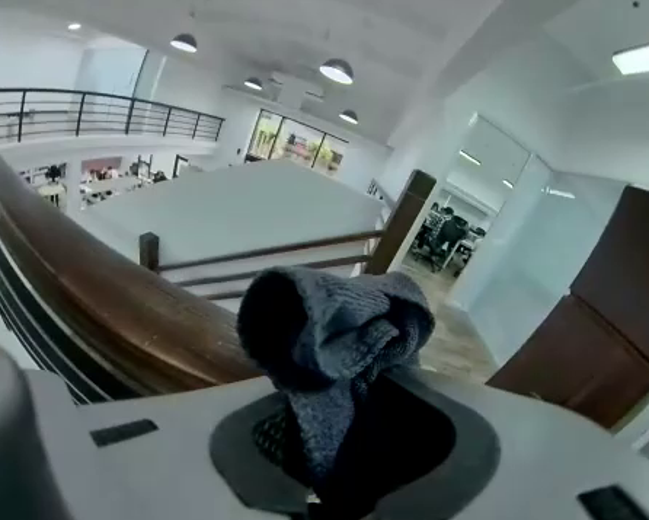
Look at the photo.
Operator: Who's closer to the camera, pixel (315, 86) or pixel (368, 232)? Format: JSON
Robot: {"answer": "pixel (368, 232)"}
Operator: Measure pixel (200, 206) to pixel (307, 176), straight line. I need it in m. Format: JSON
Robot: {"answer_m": 0.95}
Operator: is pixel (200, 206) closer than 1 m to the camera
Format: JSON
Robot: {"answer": false}
